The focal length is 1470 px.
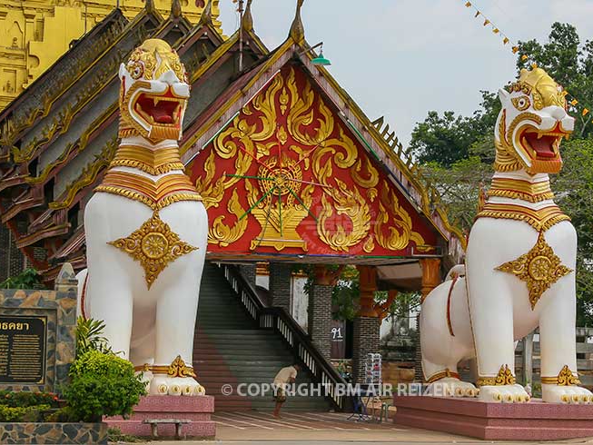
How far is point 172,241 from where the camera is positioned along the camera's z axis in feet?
56.5

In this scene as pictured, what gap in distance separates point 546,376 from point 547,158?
271cm

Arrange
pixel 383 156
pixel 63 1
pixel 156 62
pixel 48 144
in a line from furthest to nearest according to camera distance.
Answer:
pixel 63 1, pixel 48 144, pixel 383 156, pixel 156 62

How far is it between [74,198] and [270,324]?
722 cm

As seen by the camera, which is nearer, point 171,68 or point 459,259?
point 171,68

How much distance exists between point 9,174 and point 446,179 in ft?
32.9

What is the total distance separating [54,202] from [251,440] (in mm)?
6494

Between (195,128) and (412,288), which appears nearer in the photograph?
(195,128)

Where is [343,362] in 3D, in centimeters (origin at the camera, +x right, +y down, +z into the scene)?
(115, 343, 3598)

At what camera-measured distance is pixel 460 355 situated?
19.5m

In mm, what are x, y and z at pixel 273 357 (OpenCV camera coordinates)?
(-405, 2408, 26319)

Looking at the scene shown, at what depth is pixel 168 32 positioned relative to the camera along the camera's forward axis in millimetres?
25353

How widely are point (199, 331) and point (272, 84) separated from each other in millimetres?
7256

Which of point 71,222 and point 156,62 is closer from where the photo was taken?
point 156,62

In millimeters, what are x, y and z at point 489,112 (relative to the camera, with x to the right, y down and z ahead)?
(6264, -3591, 47781)

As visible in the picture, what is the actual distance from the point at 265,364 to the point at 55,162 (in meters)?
5.32

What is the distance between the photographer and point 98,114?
2559 centimetres

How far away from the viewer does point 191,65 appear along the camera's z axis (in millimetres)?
24167

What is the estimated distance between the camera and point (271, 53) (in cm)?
2049

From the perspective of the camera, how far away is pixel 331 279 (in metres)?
28.8

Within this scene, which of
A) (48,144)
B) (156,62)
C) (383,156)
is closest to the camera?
(156,62)

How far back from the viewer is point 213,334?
26693mm

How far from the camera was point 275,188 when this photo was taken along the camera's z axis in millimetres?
20892
